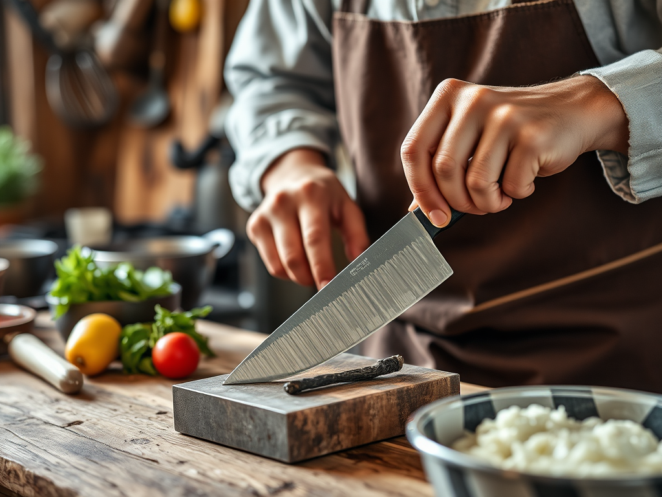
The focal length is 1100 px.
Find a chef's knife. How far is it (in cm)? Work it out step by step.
Position in the image: (353, 303)
Opposite edges: (224, 382), (462, 215)
Size in the image = √((462 − 224)² + (382 − 215)²) = 291 px
Actual size ≈ 24.6 cm
Distance = focal length × actual size / size in the image = 1100 × 24.6 / 291 = 93.0 cm
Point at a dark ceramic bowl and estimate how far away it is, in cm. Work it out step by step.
Position in the image: (115, 309)
Opposite edges: (52, 313), (180, 301)
Size in the image = √((180 − 52)² + (313 − 301)²) = 129 px
Actual size ≈ 13.5 cm
Distance = focal length × actual size / size in the image = 1100 × 13.5 / 129 = 115.1 cm
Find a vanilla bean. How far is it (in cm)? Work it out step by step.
Position in the image: (346, 375)
Opposite edges: (284, 388), (403, 363)
Size in the image = √((403 − 284)² + (388 − 363)²) = 122 px
Actual size ≈ 10.1 cm
Distance = focal length × actual size / size in the image = 1100 × 10.1 / 122 = 91.1 cm
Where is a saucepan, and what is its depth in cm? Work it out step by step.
Position in the image: (174, 258)
Opposite edges: (94, 254), (223, 255)
Size in the image = √((223 − 94)² + (255 − 254)²) = 129 px
Actual size ≈ 15.6 cm
Distance = focal length × actual size / size in the image = 1100 × 15.6 / 129 = 133.0 cm
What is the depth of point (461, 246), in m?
1.07
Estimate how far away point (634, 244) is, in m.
1.03
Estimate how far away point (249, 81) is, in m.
1.28
